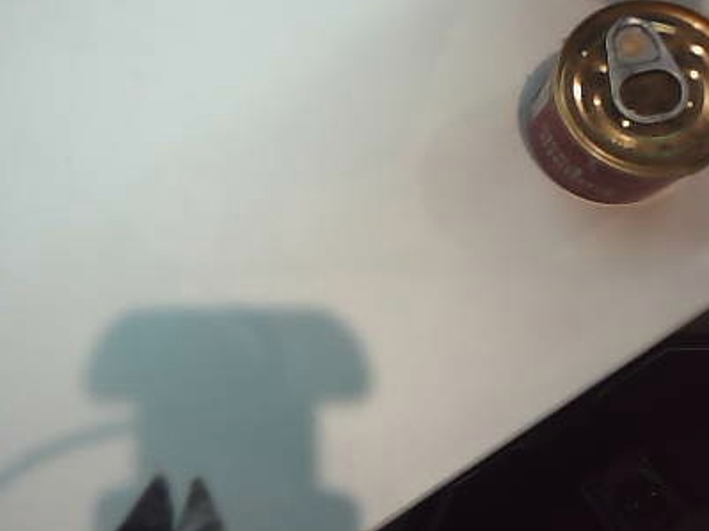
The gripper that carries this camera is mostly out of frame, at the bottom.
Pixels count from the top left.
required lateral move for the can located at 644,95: Right.
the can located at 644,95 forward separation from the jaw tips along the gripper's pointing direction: 0.150 m.
